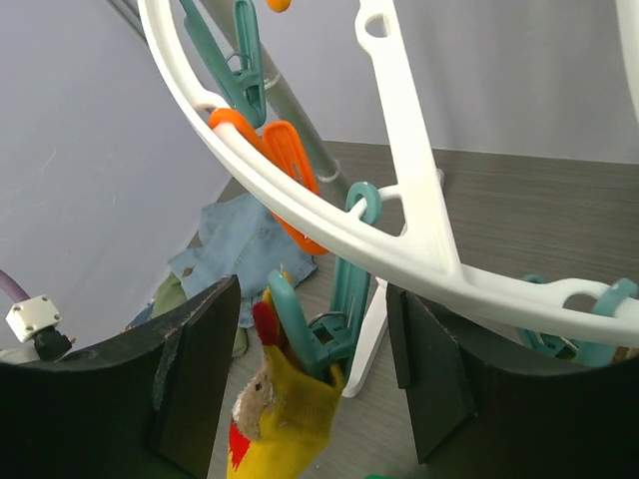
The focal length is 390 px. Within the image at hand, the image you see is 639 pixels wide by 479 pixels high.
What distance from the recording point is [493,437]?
6.4 centimetres

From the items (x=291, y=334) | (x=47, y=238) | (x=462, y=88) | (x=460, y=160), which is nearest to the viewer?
(x=291, y=334)

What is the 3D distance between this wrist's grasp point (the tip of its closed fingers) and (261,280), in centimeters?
50.2

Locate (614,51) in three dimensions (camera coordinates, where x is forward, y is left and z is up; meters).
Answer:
(0.406, -0.308, 0.197)

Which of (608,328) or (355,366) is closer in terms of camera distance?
(608,328)

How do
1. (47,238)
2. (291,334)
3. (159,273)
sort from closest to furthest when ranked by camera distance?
(291,334)
(47,238)
(159,273)

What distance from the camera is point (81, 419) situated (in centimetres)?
5.6

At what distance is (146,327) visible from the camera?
0.303ft

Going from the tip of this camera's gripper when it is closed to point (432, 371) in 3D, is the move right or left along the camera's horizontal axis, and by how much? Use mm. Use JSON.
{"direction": "right", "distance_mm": 30}

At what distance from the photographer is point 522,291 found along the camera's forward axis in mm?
101

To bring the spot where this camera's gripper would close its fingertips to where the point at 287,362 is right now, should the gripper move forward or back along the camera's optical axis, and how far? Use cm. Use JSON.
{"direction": "back", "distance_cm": 1.9}

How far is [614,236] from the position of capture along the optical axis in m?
0.481

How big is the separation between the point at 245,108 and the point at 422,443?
16.2 cm

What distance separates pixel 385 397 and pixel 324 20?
1.738 feet

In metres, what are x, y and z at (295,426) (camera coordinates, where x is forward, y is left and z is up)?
(0.135, 0.009, -0.065)

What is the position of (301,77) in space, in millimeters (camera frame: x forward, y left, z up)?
(694, 36, 288)

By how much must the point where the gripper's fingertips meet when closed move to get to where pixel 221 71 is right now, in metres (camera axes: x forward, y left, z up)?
(0.037, 0.045, 0.098)

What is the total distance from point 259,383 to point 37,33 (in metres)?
0.776

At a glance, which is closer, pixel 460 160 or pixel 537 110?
pixel 537 110

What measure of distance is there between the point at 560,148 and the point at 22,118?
854mm

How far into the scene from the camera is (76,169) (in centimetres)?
73.1

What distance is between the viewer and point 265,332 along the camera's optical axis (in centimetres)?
13.5

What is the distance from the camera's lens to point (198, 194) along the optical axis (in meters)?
0.946

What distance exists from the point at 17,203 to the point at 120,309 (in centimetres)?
30.0

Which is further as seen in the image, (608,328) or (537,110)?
(537,110)

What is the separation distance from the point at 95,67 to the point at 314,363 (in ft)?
2.640

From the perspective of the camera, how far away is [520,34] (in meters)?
0.437
